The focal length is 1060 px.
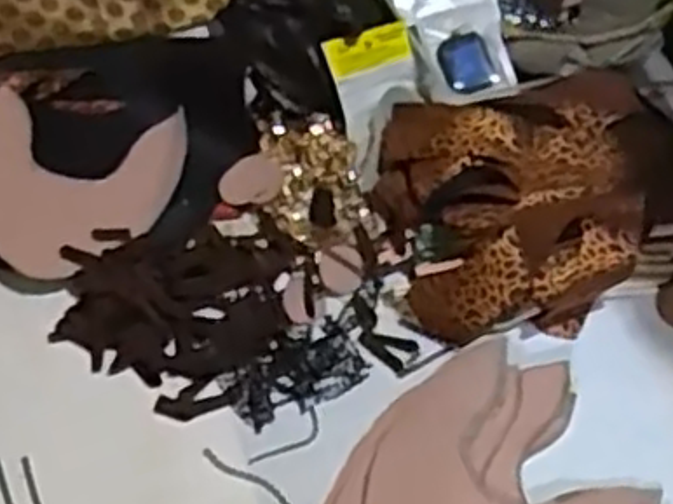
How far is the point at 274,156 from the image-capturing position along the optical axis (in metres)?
0.83

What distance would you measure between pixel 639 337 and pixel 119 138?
430 millimetres

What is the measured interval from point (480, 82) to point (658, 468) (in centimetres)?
33.9

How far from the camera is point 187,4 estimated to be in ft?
3.35

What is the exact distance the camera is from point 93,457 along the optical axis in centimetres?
70.8

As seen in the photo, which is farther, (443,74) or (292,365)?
(443,74)

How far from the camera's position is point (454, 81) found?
867 millimetres

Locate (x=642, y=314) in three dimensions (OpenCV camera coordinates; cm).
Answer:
(23.0, 4.7, 78.9)

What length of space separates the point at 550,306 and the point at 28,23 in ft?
1.84

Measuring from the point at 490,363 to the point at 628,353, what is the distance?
0.365ft

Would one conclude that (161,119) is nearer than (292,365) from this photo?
No

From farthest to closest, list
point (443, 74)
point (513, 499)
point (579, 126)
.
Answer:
point (443, 74), point (579, 126), point (513, 499)

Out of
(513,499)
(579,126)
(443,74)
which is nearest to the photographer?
(513,499)

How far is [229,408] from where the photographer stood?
731 mm

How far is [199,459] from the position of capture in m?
0.71

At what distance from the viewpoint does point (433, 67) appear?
86.4 centimetres

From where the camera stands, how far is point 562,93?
2.650 feet

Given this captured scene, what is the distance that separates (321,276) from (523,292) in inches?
5.93

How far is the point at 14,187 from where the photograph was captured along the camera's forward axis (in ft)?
2.62

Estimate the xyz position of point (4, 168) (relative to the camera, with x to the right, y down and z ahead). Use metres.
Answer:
(-0.253, -0.064, 0.810)

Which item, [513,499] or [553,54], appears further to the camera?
[553,54]

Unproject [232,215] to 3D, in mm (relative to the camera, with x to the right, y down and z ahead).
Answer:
(-80, -28, 819)

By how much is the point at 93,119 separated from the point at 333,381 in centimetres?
30.0
